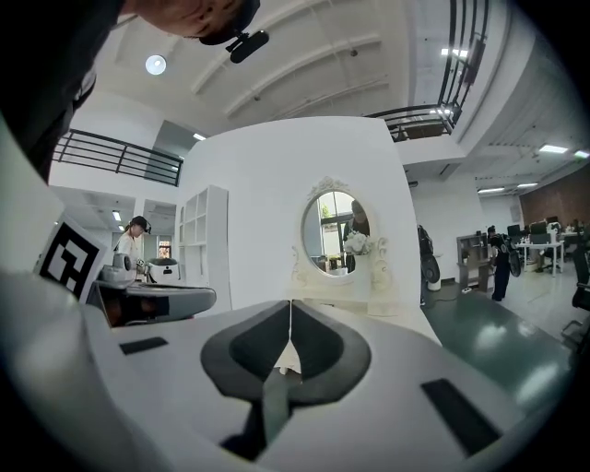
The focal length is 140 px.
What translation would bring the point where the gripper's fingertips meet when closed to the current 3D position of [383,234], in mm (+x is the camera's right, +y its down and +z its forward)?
(509, -54, 593)

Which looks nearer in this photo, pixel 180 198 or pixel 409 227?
pixel 409 227

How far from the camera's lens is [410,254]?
62.3 centimetres

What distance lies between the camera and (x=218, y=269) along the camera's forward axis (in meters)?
1.311

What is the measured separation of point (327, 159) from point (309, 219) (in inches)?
17.64

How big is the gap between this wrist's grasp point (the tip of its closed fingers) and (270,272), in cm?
102.3

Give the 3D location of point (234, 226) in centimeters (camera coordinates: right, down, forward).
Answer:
(-60.4, -8.8, 136.9)

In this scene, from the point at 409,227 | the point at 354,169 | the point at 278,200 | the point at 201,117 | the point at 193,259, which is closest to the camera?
the point at 409,227

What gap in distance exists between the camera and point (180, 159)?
9.361 feet

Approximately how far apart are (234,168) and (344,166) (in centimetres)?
123.8

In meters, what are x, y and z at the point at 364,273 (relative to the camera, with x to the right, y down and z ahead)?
(0.373, 0.202, 0.667)

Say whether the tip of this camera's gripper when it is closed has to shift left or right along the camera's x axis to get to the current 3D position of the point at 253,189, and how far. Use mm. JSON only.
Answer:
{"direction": "left", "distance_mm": 361}

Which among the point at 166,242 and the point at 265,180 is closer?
the point at 265,180

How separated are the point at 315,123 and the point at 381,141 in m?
0.548

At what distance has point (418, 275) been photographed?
59.4 centimetres

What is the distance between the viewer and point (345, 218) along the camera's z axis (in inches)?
32.65

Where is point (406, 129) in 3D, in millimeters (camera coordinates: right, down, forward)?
(2057, -1923, 1749)

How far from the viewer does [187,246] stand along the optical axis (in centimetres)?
159.9

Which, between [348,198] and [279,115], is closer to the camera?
[348,198]

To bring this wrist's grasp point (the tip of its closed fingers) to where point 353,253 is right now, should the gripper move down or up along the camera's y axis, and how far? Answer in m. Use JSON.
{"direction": "down", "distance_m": 0.049}

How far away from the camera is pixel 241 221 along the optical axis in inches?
51.45

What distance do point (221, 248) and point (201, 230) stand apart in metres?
0.343

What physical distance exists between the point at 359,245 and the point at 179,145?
19.428 feet

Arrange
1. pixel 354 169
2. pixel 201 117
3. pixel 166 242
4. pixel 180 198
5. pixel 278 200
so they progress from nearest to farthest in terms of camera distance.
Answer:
pixel 354 169
pixel 278 200
pixel 180 198
pixel 201 117
pixel 166 242

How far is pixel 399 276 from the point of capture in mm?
639

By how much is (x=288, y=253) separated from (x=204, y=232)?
1006 mm

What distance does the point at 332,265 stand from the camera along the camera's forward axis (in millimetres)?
857
